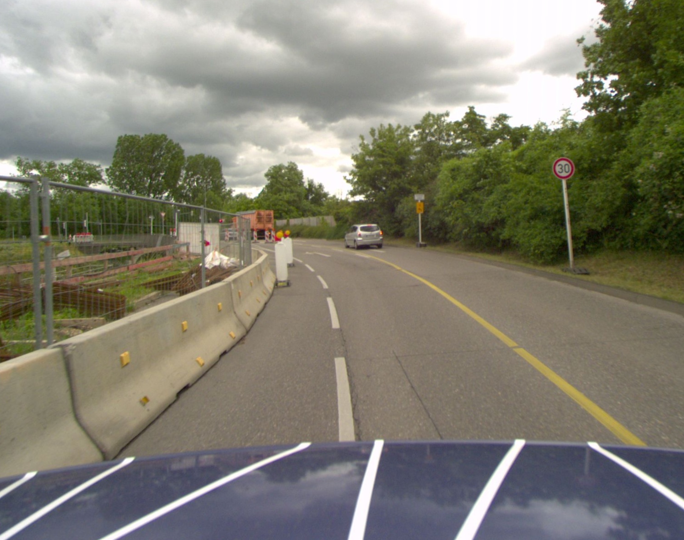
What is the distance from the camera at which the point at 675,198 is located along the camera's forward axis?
7.47 meters

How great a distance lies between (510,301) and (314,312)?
159 inches

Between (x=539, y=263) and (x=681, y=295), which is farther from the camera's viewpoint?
(x=539, y=263)

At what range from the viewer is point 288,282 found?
12.1 metres

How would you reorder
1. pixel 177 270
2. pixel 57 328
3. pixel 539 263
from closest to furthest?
pixel 57 328 → pixel 539 263 → pixel 177 270

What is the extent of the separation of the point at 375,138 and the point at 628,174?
28520mm

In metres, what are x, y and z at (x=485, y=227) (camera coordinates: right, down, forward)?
(6.12, -1.77, 16.96)

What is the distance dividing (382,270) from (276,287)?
16.0ft

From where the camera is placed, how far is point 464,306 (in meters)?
8.25

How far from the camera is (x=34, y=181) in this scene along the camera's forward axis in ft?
266

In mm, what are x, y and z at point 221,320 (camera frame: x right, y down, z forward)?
(-1628, 688, 6085)

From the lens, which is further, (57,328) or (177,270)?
(177,270)

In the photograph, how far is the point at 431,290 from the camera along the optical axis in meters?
10.4

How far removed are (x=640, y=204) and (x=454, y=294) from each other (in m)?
4.95

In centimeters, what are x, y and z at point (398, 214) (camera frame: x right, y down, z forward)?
(414, -397, 2894)

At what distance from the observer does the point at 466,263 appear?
52.4 ft

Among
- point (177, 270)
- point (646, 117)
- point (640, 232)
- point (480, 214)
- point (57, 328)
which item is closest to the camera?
point (57, 328)

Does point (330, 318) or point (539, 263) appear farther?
point (539, 263)

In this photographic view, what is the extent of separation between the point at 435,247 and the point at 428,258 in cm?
605

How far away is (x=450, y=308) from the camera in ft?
26.7

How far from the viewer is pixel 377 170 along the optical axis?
103 ft

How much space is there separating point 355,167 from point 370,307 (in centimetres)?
2808

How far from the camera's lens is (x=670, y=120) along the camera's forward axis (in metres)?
7.78
